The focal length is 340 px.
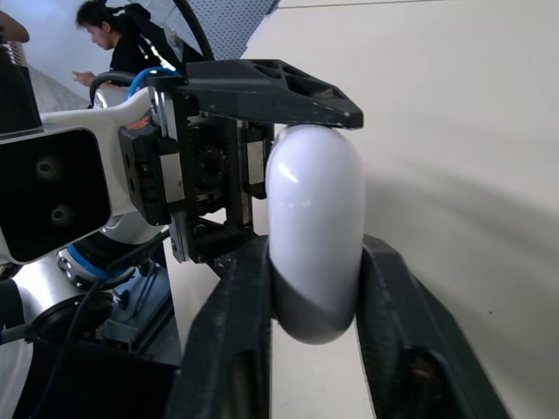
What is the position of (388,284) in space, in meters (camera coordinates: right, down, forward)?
(0.021, 0.014, 0.066)

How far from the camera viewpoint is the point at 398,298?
63 mm

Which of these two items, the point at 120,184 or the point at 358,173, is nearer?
the point at 358,173

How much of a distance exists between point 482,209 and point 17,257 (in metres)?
0.213

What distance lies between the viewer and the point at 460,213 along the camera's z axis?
189 mm

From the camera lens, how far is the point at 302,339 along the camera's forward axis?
7.8 cm

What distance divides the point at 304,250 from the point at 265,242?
0.015 metres

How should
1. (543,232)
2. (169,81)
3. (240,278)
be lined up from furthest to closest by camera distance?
(543,232) > (169,81) > (240,278)

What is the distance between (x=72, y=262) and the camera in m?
0.284

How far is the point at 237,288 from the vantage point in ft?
0.217

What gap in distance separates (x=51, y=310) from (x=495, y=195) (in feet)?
1.137

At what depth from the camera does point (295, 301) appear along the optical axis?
7.4 cm

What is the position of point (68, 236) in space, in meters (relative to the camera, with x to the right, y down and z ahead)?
(-0.084, 0.010, 0.135)

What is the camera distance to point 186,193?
0.135 metres

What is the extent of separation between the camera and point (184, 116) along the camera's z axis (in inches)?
4.93

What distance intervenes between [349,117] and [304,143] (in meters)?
0.013

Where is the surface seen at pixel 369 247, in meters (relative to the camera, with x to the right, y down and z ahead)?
(0.020, 0.008, 0.078)

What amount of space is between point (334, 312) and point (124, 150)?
111 millimetres

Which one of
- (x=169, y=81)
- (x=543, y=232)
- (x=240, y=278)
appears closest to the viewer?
(x=240, y=278)

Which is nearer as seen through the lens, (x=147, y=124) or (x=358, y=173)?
(x=358, y=173)

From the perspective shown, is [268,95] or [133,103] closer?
[268,95]

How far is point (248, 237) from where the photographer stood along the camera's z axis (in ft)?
0.511
